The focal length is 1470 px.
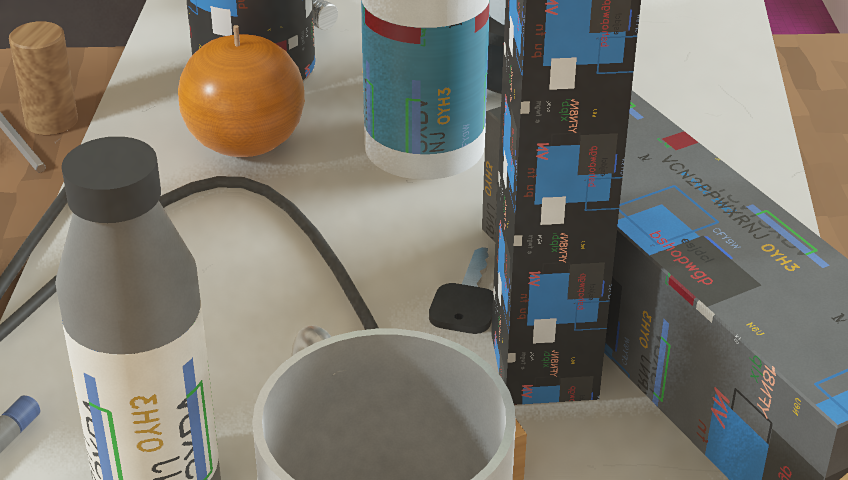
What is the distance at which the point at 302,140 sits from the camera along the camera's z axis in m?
0.750

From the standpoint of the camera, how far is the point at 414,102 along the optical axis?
0.696 m

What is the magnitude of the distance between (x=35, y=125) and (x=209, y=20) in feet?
0.341

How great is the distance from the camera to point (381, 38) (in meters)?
0.683

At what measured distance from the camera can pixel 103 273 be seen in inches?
18.61

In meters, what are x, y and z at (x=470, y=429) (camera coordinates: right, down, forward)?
(0.016, 0.065, 0.503)

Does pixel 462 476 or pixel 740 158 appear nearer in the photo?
pixel 462 476

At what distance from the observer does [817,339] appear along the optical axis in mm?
529

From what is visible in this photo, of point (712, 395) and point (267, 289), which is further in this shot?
point (267, 289)

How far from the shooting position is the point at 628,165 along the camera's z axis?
0.616m

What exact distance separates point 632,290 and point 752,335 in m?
0.067

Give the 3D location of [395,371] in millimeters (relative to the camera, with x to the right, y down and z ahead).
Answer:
(-10, 45, 504)

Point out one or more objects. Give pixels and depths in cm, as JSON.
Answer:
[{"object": "bottle", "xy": [133, 321], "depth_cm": 47.9}, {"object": "mug", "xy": [383, 410], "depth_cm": 51.5}]

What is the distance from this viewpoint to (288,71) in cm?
71.4

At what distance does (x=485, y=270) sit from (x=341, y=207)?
3.30 inches

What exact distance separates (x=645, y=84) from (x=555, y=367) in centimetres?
25.8

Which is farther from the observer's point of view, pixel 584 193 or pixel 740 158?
pixel 740 158

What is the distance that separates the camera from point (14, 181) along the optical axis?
2.374 ft
